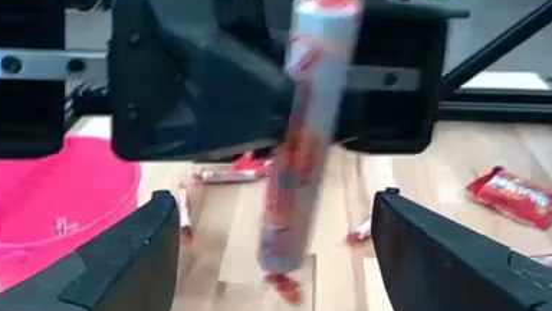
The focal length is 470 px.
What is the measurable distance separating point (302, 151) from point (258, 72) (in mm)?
20

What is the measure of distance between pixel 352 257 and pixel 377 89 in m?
0.28

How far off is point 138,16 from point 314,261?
35.1cm

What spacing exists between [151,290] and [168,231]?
0.01 meters

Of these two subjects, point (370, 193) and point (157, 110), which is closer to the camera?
point (157, 110)

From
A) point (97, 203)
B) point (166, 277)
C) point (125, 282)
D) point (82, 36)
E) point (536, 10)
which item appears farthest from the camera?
point (82, 36)

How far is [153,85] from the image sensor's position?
142 mm

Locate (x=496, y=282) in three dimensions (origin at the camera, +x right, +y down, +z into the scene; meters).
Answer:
(0.030, 0.018, 0.068)

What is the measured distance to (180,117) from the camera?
0.14 metres

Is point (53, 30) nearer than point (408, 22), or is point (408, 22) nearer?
point (53, 30)

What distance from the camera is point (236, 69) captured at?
0.11 meters

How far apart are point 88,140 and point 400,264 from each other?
0.37 meters

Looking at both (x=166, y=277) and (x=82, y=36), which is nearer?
(x=166, y=277)

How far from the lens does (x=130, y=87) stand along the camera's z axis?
140mm

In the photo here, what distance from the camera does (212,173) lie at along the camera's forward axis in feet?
1.81

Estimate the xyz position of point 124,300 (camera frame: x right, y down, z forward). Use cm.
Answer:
(-2.3, 2.2, 6.9)

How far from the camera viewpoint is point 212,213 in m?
0.50

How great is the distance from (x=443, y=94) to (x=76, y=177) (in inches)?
19.63

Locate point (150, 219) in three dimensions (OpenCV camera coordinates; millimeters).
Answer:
(-24, 12, 89)

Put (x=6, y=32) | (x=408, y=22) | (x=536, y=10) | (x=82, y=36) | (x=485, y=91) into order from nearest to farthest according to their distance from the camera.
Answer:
1. (x=6, y=32)
2. (x=408, y=22)
3. (x=536, y=10)
4. (x=485, y=91)
5. (x=82, y=36)

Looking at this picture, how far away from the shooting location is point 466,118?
0.68m

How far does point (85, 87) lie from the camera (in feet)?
0.54

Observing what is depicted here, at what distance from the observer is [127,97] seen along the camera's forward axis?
14.1cm
